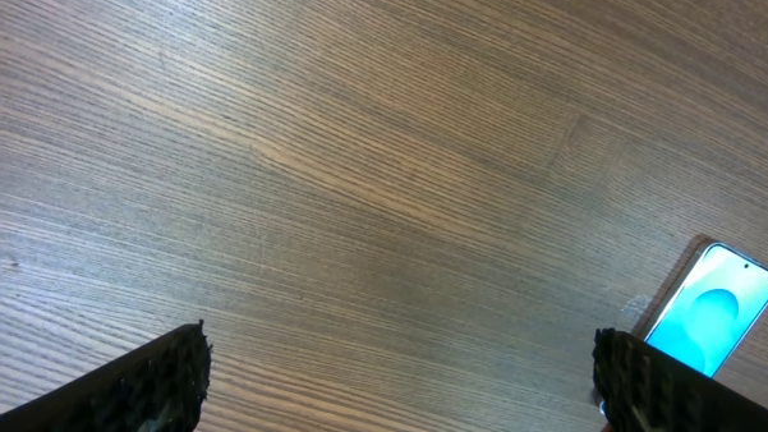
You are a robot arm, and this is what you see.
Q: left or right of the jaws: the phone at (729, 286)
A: right
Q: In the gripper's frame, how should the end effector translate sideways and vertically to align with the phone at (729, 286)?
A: 22.1 cm to the right; 10.4 cm down.
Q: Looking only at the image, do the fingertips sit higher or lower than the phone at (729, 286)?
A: Lower.
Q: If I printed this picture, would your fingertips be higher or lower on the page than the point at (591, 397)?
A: Higher.
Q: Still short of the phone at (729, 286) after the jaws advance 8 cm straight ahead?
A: Yes.
